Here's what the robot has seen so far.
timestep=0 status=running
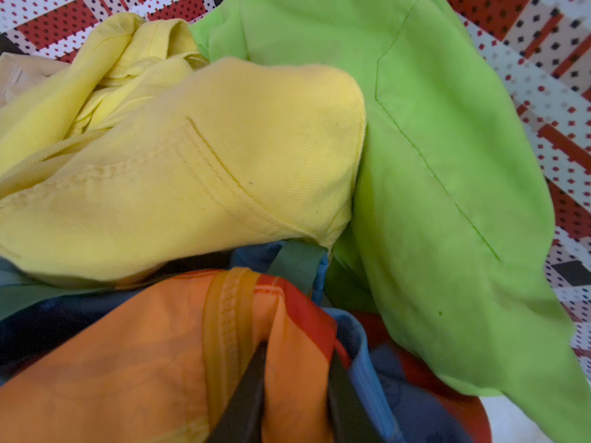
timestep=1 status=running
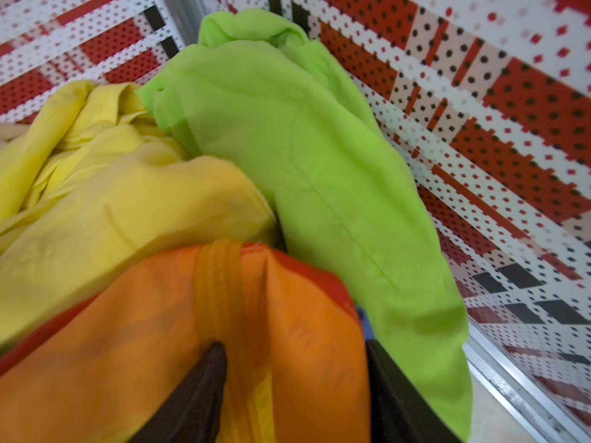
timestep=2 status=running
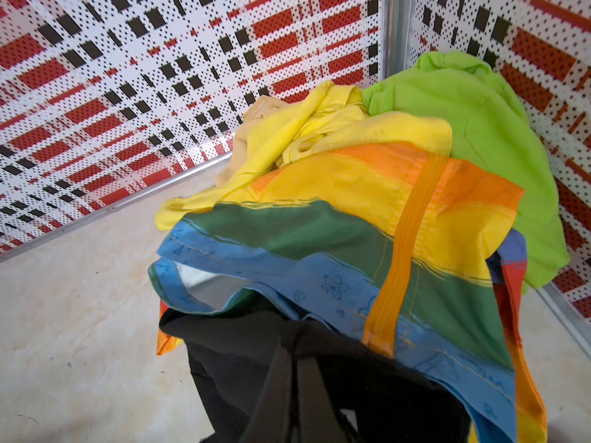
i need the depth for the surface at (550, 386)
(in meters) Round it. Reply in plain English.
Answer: Maybe 0.25m.
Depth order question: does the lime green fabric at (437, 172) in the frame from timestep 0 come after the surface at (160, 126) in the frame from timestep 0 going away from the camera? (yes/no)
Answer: yes
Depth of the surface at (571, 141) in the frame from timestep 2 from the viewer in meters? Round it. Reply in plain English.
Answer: Depth: 0.24m.
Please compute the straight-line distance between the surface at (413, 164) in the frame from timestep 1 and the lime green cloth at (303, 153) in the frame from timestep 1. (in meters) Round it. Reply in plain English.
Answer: Roughly 0.09m.
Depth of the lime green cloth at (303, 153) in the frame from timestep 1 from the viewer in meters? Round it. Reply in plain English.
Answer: Around 0.16m.
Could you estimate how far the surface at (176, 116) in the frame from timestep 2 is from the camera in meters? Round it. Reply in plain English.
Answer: I'd estimate 0.49m.
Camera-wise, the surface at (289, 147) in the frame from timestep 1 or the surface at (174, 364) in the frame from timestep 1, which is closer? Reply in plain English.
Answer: That would be the surface at (174, 364) in the frame from timestep 1.
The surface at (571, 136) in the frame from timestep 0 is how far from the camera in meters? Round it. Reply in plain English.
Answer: Roughly 0.13m.
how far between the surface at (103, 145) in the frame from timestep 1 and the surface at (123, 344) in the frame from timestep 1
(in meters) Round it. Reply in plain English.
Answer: roughly 0.18m
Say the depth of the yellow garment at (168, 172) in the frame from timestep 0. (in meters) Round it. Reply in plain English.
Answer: Approximately 0.10m.
